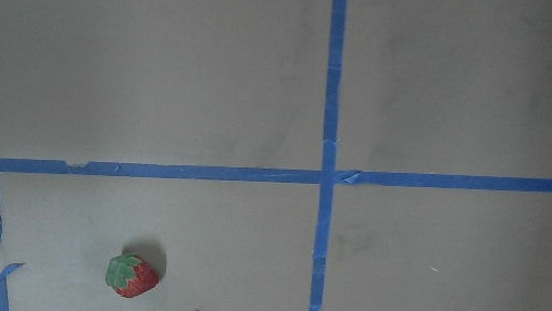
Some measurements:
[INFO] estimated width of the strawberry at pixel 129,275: 3 centimeters
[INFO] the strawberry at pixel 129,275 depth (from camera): 36 centimeters
